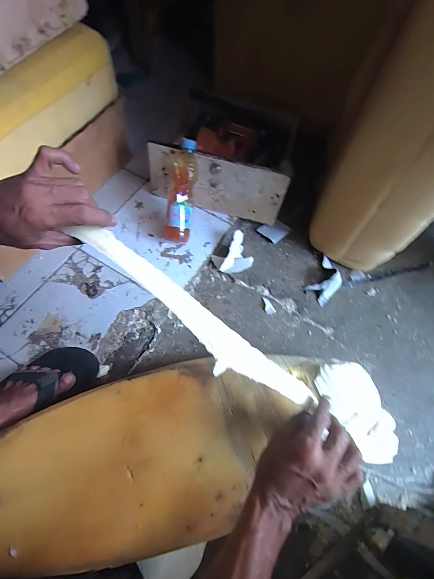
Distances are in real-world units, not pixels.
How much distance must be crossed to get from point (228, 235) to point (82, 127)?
42.2cm

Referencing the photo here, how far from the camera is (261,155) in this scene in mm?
866

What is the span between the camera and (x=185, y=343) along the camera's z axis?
2.065 feet

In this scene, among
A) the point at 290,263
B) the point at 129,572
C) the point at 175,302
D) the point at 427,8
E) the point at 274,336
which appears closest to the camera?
the point at 175,302

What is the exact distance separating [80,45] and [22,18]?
0.133 m

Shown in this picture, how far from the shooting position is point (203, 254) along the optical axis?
0.737 m

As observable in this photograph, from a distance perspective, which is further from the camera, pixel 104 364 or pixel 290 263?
pixel 290 263

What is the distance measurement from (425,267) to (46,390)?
3.138 ft

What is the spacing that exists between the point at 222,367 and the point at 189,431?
0.680ft

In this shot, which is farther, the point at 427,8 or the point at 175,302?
the point at 427,8

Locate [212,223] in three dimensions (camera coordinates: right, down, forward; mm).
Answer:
(-15, -177, 782)

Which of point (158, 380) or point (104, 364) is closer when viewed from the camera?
point (158, 380)

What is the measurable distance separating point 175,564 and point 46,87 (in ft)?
2.869

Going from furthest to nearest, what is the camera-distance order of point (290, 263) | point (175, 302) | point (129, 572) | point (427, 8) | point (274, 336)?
point (290, 263) > point (274, 336) > point (427, 8) > point (129, 572) > point (175, 302)

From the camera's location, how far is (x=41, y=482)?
1.298 feet

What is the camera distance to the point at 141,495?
0.398 meters

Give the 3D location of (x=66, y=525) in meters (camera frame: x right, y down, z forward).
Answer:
(-0.226, 0.356, 0.373)

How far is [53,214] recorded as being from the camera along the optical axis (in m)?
0.288

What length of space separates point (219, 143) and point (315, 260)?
1.414 feet

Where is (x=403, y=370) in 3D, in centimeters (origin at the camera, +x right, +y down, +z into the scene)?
(42.5, 18.8, 62.8)

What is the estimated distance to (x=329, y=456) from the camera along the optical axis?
1.011 feet

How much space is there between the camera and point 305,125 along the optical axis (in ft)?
2.674

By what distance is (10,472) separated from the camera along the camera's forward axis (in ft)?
1.295
